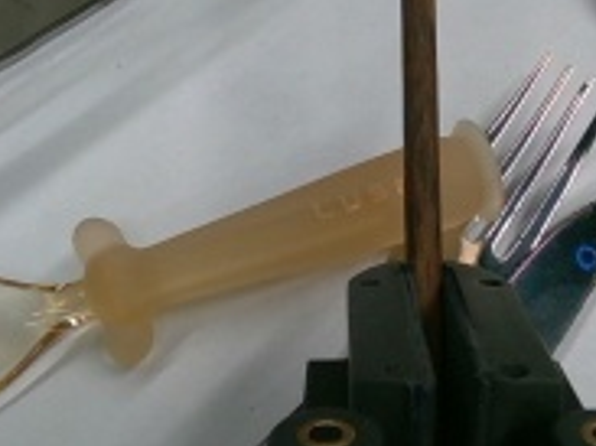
Compared with the spot at pixel column 473, row 105, is the spot at pixel column 333, row 294 farther from the camera? Answer: no
Compared with the spot at pixel column 535, row 408, is the spot at pixel column 340, row 281 farther from the camera? Answer: yes
Compared with the spot at pixel column 542, row 385, is the spot at pixel column 141, row 40 farther from the camera? Answer: yes
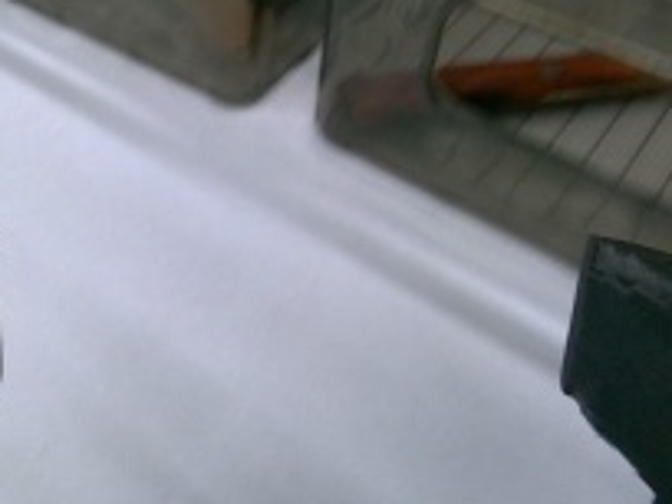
Compared with the spot at pixel column 653, row 271, is the spot at pixel column 373, row 423 farther from the camera? Answer: yes
Compared with the spot at pixel column 209, row 67, is the spot at pixel column 11, row 469 farther from the camera? Answer: no
Compared with the spot at pixel column 485, row 103, is the spot at pixel column 650, row 317 farther from the camera? Answer: no
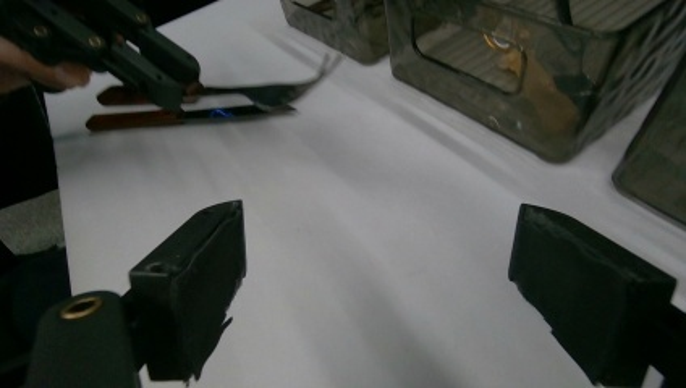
Compared with the spot at pixel column 633, row 332, is the spot at pixel column 39, row 288 farther from the camera? Answer: yes
Compared with the spot at pixel column 649, row 199, is the spot at pixel column 214, row 81 farther from the camera? Answer: yes
Compared with the spot at pixel column 28, row 270, is the spot at pixel column 623, row 46 farther from the camera? Answer: no
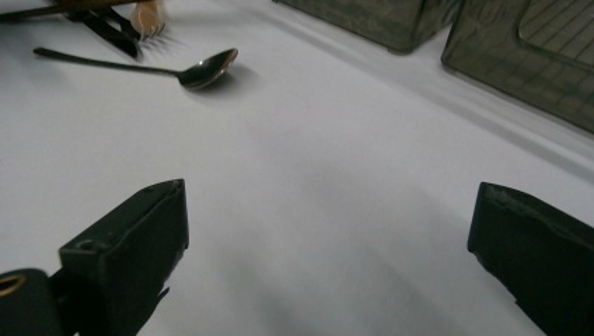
Compared with the spot at pixel column 321, row 87, is the spot at pixel column 182, row 199 farther from the camera? Answer: no
Compared with the spot at pixel column 364, row 277, is the spot at pixel column 397, row 100 farther from the camera? Answer: yes
Compared with the spot at pixel column 283, row 322, is the spot at pixel column 331, row 210 farther from the camera? Answer: yes
